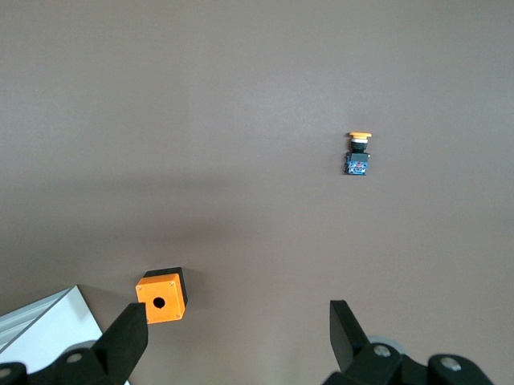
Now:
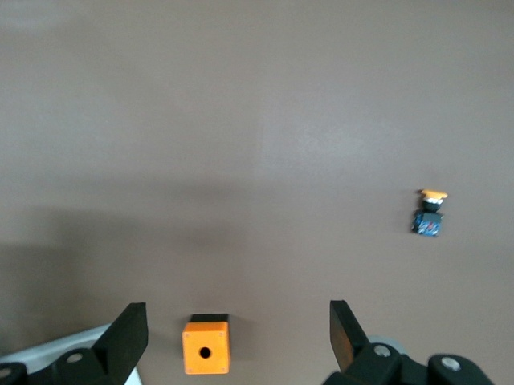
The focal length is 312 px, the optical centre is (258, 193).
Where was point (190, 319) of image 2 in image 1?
[144, 275]
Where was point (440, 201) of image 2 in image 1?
[366, 141]
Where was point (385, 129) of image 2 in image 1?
[310, 76]
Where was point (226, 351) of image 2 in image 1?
[178, 300]
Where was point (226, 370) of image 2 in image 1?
[180, 317]
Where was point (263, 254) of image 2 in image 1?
[207, 207]
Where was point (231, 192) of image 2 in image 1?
[170, 151]
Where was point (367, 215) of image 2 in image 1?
[301, 161]
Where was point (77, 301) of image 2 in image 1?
[33, 271]
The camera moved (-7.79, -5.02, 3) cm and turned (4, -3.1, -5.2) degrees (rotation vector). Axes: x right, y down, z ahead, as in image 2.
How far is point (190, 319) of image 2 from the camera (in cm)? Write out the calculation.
Match in image 1: (144, 275)
Lens distortion: small
With the camera's turn undone = (144, 275) rotated by (-4, 3.1, 5.2) degrees = (153, 287)
Parallax in x = 153 - 190 = -37 px
Pixels from centre = 153 - 258 = -105 px
Depth = (focal length * move right - pixels from centre * move ahead) / parallax = (312 * (-7.79) - (-105) * 3) / (-37) = (-2430.48 - (-315)) / (-37) = -2115.48 / (-37) = 57.2 cm
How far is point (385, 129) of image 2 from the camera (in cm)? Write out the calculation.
Match in image 1: (310, 76)
Lens distortion: small
With the camera's turn undone = (310, 76) rotated by (-4, 3.1, 5.2) degrees = (335, 105)
Parallax in x = 335 - 385 = -50 px
Pixels from centre = 335 - 258 = 77 px
Depth = (focal length * move right - pixels from centre * move ahead) / parallax = (312 * (-7.79) - 77 * 3) / (-50) = (-2430.48 - 231) / (-50) = -2661.48 / (-50) = 53.2 cm
